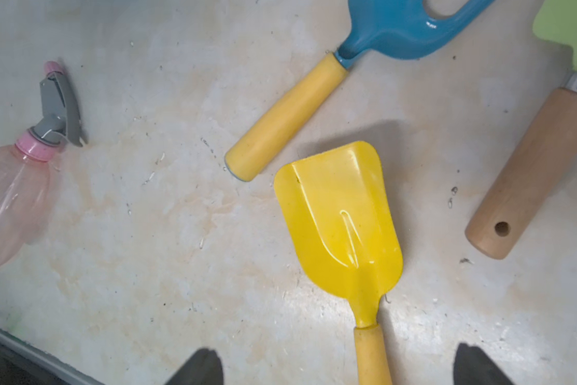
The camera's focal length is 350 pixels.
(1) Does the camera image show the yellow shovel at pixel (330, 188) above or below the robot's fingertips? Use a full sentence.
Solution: In the camera image, the yellow shovel at pixel (330, 188) is above the robot's fingertips.
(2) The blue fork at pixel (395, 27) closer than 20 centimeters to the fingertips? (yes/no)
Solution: yes
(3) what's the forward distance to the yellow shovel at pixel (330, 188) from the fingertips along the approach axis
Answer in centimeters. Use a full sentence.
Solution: Along the gripper's pointing direction, the yellow shovel at pixel (330, 188) lies ahead of the fingertips by 11.6 centimeters.
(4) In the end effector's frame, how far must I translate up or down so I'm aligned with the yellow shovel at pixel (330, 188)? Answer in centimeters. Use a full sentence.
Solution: In gripper coordinates, the vertical correction needed to align with the yellow shovel at pixel (330, 188) is 2.3 centimeters down.
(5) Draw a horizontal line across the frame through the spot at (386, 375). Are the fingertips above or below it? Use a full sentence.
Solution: In the frame, the fingertips are above the spot at (386, 375).
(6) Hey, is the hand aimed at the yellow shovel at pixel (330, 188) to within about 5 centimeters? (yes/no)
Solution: yes
